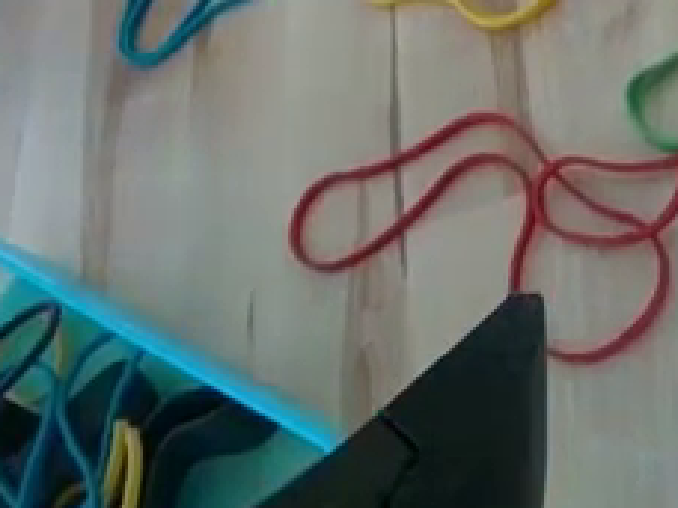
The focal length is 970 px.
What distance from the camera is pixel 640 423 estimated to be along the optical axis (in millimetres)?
221

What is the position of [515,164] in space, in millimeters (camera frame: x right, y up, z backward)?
(49, 25, -264)

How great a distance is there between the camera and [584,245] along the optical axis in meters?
0.244

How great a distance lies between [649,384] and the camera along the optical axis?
0.729ft

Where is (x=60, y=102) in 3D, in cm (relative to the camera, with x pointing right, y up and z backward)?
(-10.6, 6.0, -40.4)

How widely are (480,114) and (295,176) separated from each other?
67 mm

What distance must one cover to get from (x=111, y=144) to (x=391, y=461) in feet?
1.058

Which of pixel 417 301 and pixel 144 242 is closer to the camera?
pixel 417 301

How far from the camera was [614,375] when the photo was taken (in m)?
0.228

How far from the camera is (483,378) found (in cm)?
8.3

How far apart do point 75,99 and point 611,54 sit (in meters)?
0.225

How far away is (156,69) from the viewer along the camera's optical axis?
0.375m

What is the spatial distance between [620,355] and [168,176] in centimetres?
18.2

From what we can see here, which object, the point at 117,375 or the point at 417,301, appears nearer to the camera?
the point at 417,301

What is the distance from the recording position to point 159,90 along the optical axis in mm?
369

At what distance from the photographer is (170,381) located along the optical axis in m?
0.309

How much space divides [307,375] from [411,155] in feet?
0.229

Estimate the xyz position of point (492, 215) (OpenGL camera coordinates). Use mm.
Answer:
(42, 11, -264)

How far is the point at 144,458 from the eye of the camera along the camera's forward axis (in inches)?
11.00

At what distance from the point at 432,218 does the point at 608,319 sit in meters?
0.064

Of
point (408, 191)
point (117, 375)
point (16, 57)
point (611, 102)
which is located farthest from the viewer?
point (16, 57)

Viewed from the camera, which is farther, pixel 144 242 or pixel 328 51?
pixel 144 242

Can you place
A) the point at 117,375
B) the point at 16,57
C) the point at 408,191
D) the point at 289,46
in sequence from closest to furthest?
the point at 408,191 → the point at 117,375 → the point at 289,46 → the point at 16,57
